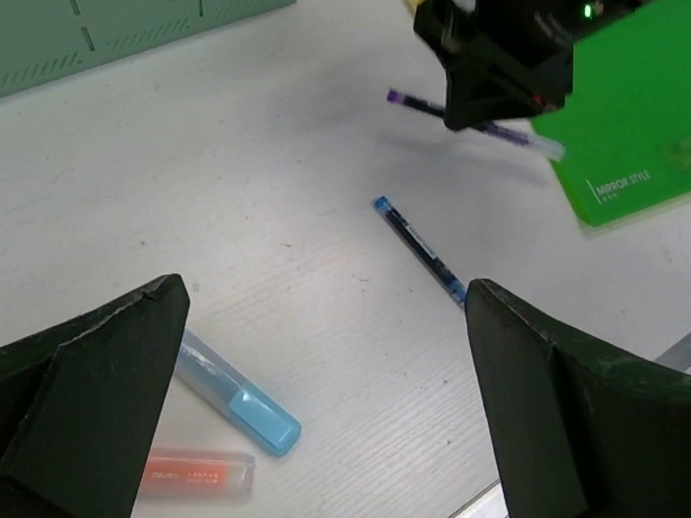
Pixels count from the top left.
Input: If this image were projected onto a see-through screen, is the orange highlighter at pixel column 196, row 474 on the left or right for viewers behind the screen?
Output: Right
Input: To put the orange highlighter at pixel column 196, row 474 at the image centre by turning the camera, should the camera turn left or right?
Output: Left
